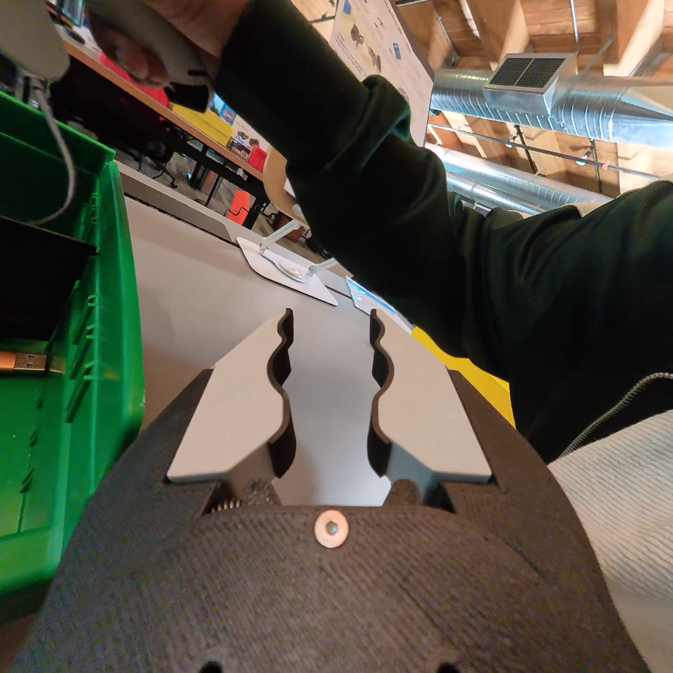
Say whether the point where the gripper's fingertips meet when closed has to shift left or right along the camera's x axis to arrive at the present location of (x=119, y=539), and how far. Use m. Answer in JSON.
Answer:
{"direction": "left", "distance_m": 0.040}

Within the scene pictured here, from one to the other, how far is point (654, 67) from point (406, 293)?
4163 millimetres

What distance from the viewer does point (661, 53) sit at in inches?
96.88

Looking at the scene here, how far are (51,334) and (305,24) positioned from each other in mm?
238

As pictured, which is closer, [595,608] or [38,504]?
[595,608]

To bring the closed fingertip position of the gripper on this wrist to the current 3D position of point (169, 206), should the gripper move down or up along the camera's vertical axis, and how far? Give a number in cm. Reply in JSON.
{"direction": "up", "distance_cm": 21.8}

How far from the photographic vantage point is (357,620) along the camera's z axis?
4.0 centimetres

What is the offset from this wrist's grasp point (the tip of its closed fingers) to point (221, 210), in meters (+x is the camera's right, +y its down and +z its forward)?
(-1.442, -1.568, 3.384)

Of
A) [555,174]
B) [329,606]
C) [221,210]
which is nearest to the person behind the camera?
[329,606]

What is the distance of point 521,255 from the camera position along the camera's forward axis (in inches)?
11.59

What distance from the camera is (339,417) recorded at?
317mm

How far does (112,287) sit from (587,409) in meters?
0.321

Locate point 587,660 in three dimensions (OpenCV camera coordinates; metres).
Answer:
(0.033, 0.043, 0.038)

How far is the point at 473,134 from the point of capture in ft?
14.943

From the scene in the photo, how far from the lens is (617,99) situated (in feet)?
7.073

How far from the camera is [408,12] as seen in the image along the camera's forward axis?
140.41 inches

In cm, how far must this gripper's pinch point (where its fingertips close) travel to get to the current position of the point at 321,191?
12.6

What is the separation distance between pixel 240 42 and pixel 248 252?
421 millimetres

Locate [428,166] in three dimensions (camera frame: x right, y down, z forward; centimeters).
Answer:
(8.0, -14.7, 24.5)

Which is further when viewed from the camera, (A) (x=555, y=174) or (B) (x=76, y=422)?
(A) (x=555, y=174)

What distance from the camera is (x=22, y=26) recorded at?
0.402ft

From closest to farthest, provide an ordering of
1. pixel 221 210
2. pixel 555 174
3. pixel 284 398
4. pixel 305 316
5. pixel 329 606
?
pixel 329 606 → pixel 284 398 → pixel 305 316 → pixel 221 210 → pixel 555 174

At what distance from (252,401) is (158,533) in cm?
3.5

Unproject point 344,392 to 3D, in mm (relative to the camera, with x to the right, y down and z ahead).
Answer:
(10, 73, 367)

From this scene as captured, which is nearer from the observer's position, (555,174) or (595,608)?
(595,608)

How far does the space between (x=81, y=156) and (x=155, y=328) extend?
144 mm

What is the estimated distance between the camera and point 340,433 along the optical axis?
296 mm
